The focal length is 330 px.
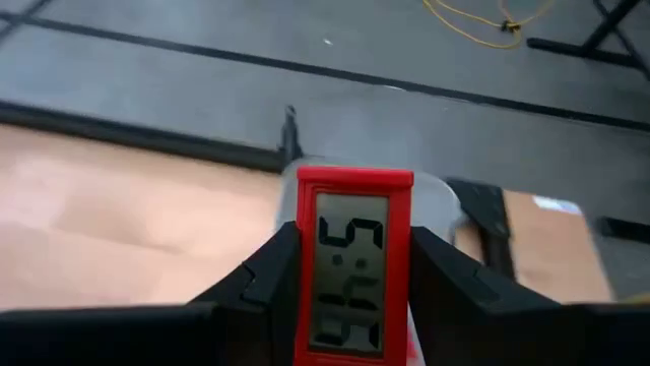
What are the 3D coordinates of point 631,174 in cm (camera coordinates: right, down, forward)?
(145.4, -2.9, 154.7)

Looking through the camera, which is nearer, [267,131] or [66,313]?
[66,313]

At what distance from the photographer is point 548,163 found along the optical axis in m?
1.532

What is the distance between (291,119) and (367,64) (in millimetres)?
1621

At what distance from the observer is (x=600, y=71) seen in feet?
6.612

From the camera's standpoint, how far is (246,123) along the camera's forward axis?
1.501m

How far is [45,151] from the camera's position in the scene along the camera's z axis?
0.331 m

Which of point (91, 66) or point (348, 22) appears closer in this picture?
point (91, 66)

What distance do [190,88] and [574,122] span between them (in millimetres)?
1971

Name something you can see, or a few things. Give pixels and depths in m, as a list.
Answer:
- red digital clock (353, 266): 0.093 m

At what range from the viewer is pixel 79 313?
1.36 inches

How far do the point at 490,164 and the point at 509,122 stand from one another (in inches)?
13.26

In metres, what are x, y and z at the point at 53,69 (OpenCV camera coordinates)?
(-1.293, -0.530, 1.568)

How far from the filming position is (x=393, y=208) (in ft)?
0.304

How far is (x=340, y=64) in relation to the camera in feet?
5.939

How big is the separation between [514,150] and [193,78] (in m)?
1.595

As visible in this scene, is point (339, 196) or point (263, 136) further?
point (263, 136)

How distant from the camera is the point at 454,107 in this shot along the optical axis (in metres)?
1.693
